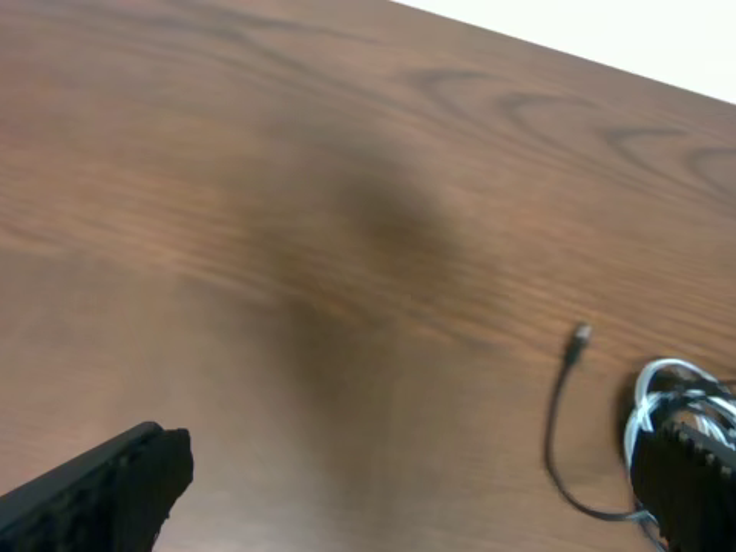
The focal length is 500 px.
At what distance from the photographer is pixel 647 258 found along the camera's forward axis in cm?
43.3

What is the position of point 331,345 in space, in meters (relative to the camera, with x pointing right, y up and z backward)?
(-0.026, -0.051, -0.371)

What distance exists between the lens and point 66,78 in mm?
434

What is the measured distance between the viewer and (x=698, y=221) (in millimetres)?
457

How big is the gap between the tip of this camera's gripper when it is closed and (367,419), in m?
0.267

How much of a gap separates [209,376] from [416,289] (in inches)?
6.46

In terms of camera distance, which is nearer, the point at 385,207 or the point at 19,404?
the point at 19,404

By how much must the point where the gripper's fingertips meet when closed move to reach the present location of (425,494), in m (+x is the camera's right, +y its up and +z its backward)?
(0.032, -0.116, -0.243)

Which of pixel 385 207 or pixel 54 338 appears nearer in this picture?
pixel 54 338

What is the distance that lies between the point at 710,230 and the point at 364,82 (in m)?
0.365

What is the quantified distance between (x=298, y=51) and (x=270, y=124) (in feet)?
0.298

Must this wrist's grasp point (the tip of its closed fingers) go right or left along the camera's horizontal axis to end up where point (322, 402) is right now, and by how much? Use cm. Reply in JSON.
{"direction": "left", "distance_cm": 3.9}

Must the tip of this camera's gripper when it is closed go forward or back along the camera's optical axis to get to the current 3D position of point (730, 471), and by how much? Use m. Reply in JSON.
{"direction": "back", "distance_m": 0.025}

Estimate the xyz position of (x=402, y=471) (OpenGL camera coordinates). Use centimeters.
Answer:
(2.4, -13.5, -34.2)

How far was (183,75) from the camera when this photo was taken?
0.449m

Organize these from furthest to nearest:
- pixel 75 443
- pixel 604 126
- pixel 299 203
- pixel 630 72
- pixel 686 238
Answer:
pixel 630 72 → pixel 604 126 → pixel 686 238 → pixel 299 203 → pixel 75 443

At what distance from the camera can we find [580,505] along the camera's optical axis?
34.4 centimetres

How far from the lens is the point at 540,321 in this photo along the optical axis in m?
0.396

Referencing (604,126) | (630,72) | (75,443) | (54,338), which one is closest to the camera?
(75,443)

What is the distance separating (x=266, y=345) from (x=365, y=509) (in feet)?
0.432

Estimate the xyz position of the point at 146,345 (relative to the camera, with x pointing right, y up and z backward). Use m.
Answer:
(-0.151, -0.048, -0.357)

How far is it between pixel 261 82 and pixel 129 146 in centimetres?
12.5

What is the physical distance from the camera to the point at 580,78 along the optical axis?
0.510 metres

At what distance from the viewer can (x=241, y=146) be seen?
1.404 ft

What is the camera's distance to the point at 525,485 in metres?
0.346

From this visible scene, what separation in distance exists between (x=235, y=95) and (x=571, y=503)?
0.427 metres

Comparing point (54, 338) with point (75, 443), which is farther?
point (54, 338)
